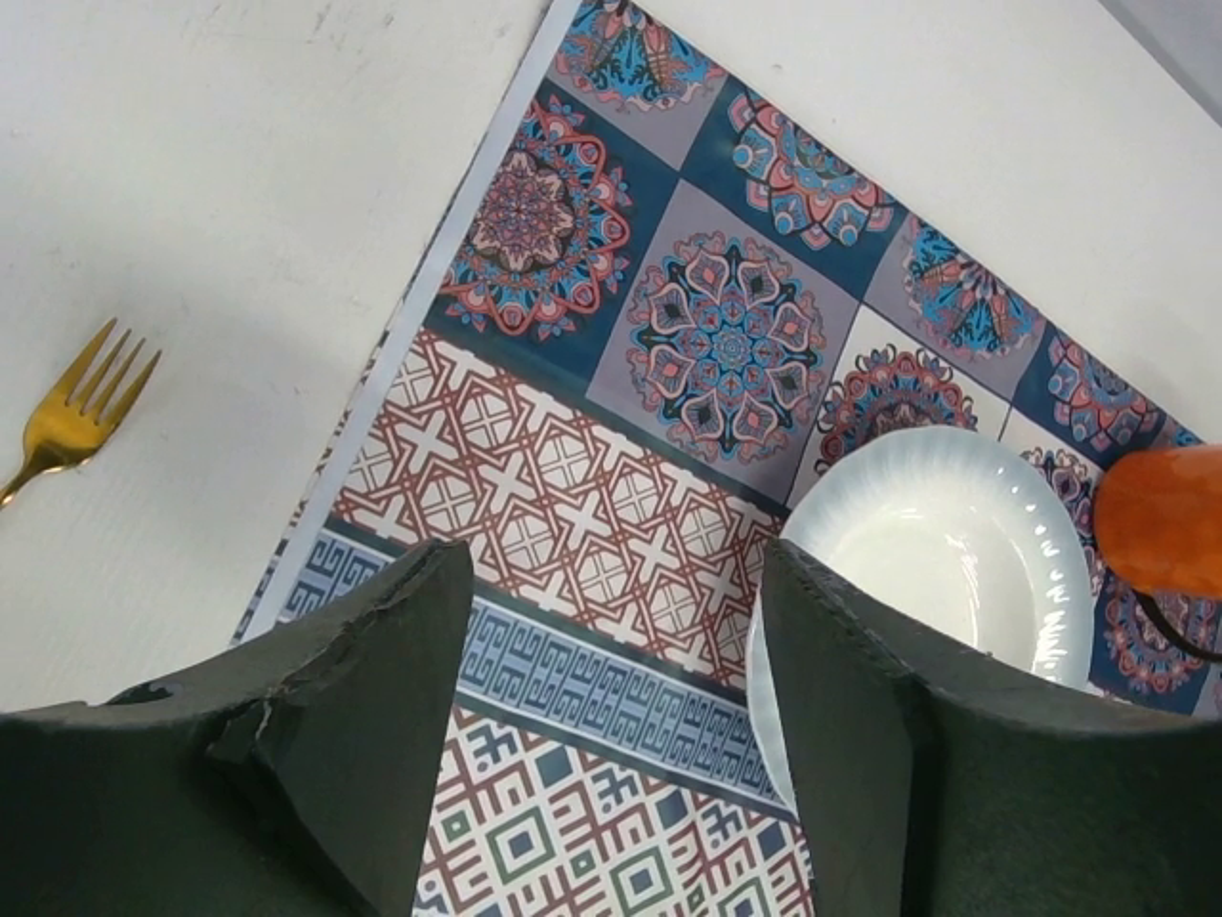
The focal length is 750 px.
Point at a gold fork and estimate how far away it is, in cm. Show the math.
Position in the image: (77, 411)
Edge pixels: (9, 504), (137, 340)
Size in the image = √((137 − 9)² + (504 − 340)²) = 208 px
True size ≈ 7.0 cm
Distance = focal length × true size / size in the image = 750 × 7.0 / 208 = 25.2 cm
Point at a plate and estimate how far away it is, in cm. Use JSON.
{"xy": [946, 554], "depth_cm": 38.9}
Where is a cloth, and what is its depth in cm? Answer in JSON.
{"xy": [573, 480], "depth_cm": 32.8}
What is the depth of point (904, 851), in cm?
7.3
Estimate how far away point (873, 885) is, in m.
0.083
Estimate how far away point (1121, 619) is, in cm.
45.7
